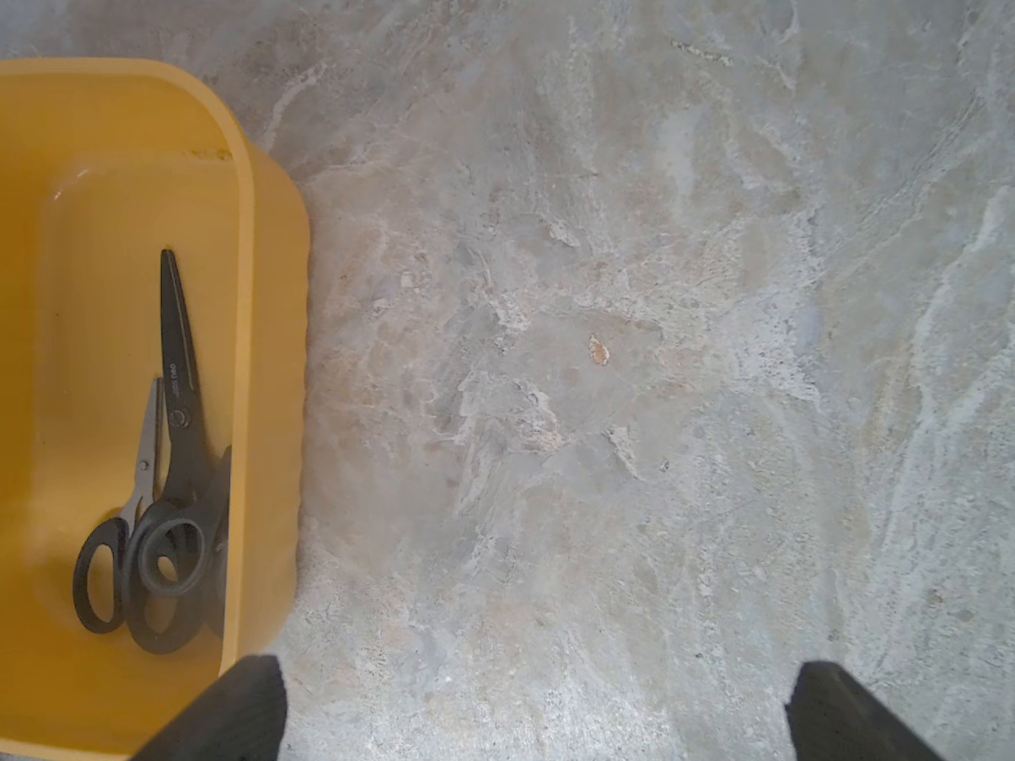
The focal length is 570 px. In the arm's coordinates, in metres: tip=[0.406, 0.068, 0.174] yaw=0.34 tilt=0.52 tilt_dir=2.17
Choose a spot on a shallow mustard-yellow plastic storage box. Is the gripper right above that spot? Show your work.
Shallow mustard-yellow plastic storage box: at (45, 167)
Spot straight below the gripper: (590, 497)
Offset right in the image ≈ -0.260 m
Offset up in the image ≈ 0.143 m
Image right, in the arm's axes = (cos(yaw), sin(yaw)) = (cos(0.34), sin(0.34)) = (0.943, 0.333)
Image up, in the arm's axes = (-sin(yaw), cos(yaw)) = (-0.333, 0.943)
Move = offset right * image right + offset up * image up = -0.260 * (0.943, 0.333) + 0.143 * (-0.333, 0.943) = (-0.293, 0.048) m
Target = tip + move = (0.406, 0.068) + (-0.293, 0.048) = (0.113, 0.116) m
Length of the move = sqrt((-0.293)^2 + 0.048^2) = 0.297 m
Lined up (within 0.02 m)? 0.297 >= 0.02, so no
